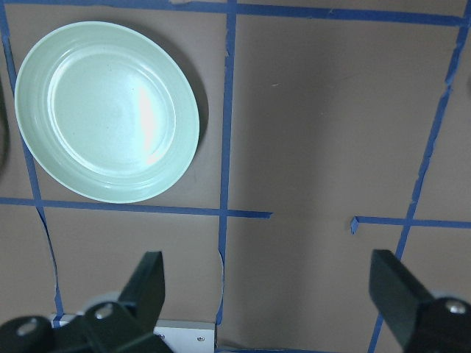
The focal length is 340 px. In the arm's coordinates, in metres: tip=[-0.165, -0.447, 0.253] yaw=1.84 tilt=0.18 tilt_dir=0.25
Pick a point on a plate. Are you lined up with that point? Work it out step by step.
Plate: pixel (105, 104)
Spot straight below the gripper: (256, 125)
Error right in the image ≈ -0.166 m
Error up in the image ≈ 0.028 m
Image right, in the arm's axes = (cos(yaw), sin(yaw)) = (cos(1.84), sin(1.84)) = (-0.266, 0.964)
Image up, in the arm's axes = (-sin(yaw), cos(yaw)) = (-0.964, -0.266)
Move = error right × image right + error up × image up = -0.166 × (-0.266, 0.964) + 0.028 × (-0.964, -0.266) = (0.017, -0.167) m
New position = tip + move = (-0.165, -0.447) + (0.017, -0.167) = (-0.148, -0.614) m
Length of the move = √(0.017² + (-0.167)²) = 0.168 m
Lined up (within 0.02 m)? 0.168 ≥ 0.02, so no
